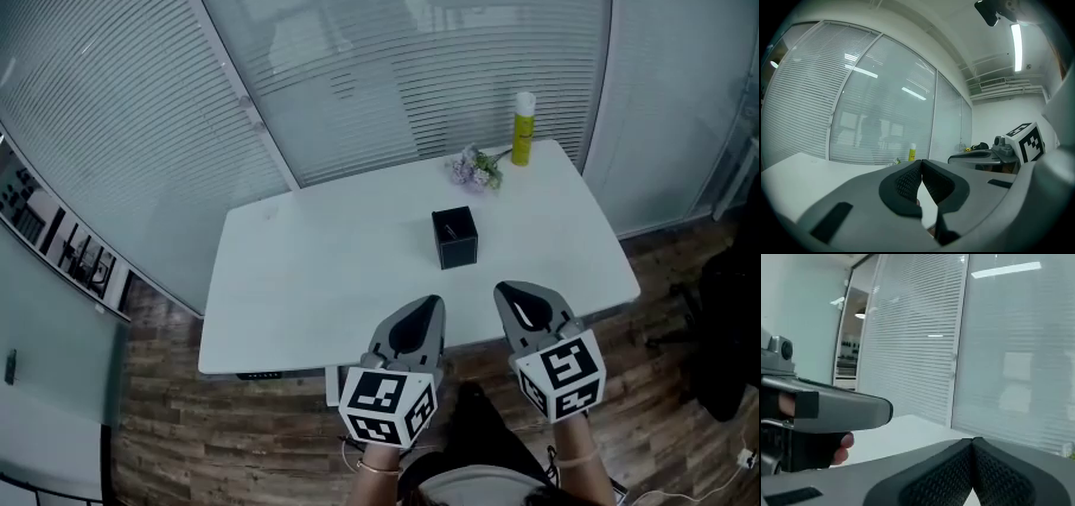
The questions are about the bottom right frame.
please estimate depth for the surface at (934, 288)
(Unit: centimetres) About 98.4cm
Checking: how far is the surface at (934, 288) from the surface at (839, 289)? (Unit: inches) About 68.8in
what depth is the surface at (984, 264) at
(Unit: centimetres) About 72.5cm
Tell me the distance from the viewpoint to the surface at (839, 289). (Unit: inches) About 84.3in
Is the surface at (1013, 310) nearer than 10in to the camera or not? Nope
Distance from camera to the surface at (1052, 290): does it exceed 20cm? Yep
